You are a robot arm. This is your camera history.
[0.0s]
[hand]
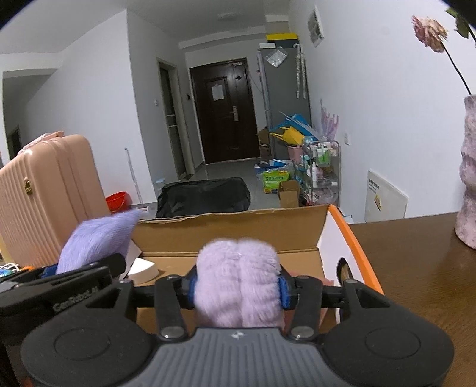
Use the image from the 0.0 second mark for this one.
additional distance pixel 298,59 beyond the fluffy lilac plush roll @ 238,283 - 2.00 m.
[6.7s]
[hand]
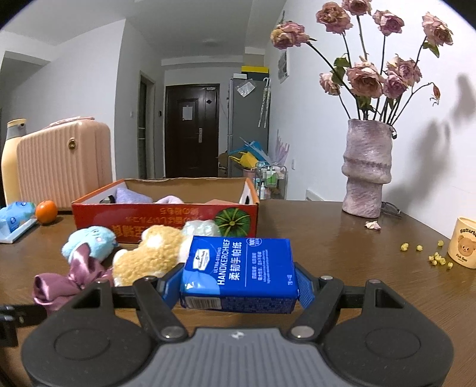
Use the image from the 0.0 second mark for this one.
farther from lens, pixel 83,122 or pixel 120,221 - Pixel 83,122.
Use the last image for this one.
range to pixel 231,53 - 3.51 m.
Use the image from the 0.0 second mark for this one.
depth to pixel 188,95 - 3.79 m.
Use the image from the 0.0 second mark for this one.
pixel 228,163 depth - 4.33 m.
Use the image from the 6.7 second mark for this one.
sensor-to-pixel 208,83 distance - 4.07 m.
